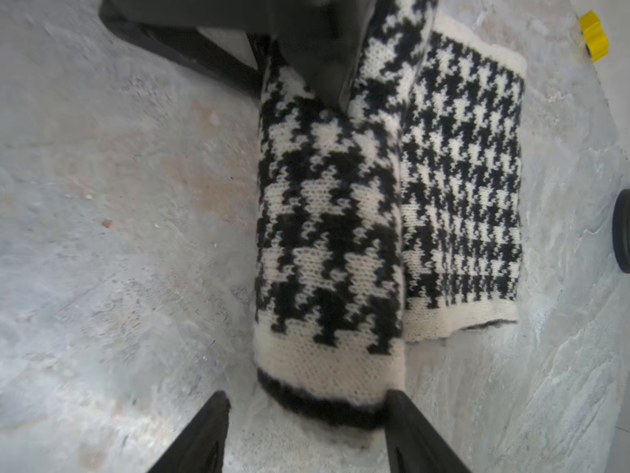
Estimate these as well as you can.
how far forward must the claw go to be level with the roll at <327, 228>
1.2 inches
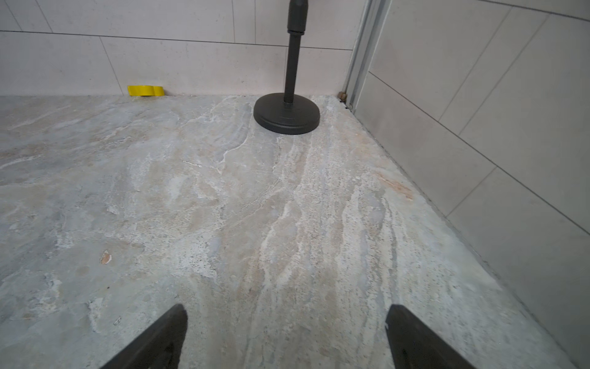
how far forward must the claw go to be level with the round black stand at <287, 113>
12.0 inches
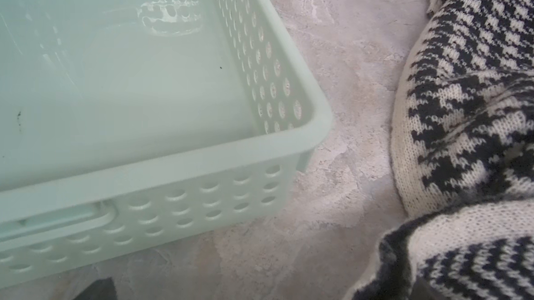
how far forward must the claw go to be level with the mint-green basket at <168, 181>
1.2 inches
